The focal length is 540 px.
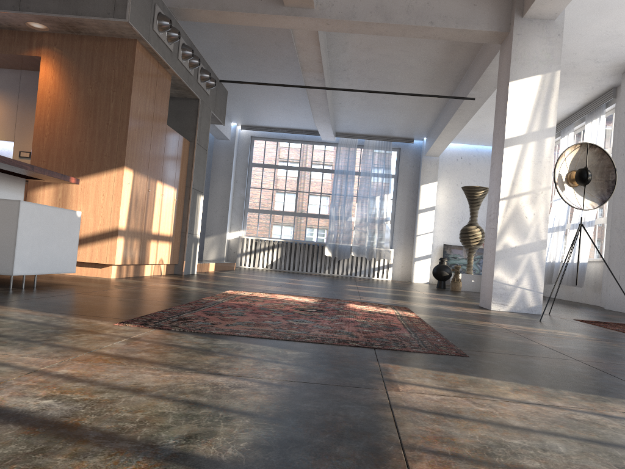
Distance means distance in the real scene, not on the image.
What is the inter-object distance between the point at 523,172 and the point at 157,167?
4591 millimetres

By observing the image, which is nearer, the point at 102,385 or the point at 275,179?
the point at 102,385

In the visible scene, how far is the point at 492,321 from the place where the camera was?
4.81m

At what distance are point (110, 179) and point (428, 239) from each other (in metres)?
10.2

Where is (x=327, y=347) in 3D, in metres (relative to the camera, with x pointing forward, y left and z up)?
(2.60, 0.04, -0.49)

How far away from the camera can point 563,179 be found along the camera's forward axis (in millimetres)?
5928

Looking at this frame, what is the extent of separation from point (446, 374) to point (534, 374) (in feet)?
1.50

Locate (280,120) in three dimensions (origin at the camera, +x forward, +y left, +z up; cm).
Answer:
(1427, 146, 332)

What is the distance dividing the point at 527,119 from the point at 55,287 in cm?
527

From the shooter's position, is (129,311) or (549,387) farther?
(129,311)

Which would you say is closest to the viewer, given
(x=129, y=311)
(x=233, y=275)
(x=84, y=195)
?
(x=129, y=311)

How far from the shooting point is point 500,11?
6566 mm

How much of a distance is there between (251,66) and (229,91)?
192 cm

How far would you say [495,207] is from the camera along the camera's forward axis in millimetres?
6514

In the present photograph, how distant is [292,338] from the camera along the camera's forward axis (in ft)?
9.10

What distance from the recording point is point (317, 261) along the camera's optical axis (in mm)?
15297

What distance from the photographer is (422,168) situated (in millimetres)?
14913

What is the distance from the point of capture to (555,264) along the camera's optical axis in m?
11.6

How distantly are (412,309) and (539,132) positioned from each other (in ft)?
8.93

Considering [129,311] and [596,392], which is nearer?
[596,392]

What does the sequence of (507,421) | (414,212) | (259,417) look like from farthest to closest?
(414,212) → (507,421) → (259,417)

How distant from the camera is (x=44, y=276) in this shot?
17.9 feet

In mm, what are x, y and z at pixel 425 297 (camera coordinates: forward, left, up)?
(7727, -1282, -734)
